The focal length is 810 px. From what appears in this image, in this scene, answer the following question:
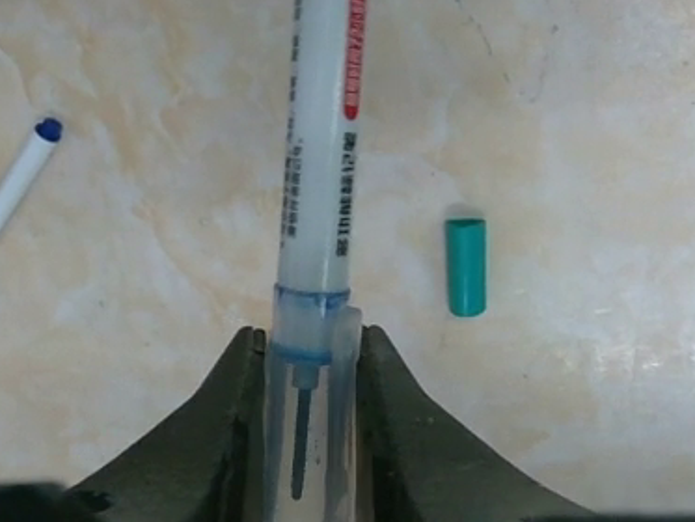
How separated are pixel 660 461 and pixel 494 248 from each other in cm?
8.9

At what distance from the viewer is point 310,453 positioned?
0.125 m

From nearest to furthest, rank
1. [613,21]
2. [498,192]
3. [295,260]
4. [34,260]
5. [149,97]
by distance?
[295,260] → [613,21] → [498,192] → [149,97] → [34,260]

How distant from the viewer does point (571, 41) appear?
0.782ft

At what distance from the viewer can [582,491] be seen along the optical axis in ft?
0.912

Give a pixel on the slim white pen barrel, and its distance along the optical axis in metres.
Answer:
(325, 153), 0.116 metres

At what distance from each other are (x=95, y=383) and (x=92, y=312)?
30mm

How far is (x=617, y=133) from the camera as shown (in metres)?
0.243

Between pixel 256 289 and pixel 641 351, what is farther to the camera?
pixel 256 289

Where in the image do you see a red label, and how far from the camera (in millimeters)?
[354,51], 116 millimeters

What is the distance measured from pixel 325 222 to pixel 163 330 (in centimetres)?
20.0

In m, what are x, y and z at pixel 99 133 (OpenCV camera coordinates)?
(-0.090, -0.046, 0.287)

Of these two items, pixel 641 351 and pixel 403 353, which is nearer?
pixel 641 351

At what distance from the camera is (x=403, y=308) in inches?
10.86

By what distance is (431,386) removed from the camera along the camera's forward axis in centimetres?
28.2

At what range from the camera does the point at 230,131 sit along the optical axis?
10.78 inches

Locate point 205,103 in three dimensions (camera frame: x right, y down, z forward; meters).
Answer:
(-0.049, -0.054, 0.273)

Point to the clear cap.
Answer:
[313, 498]

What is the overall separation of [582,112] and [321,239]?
0.151m

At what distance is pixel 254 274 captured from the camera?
0.942ft
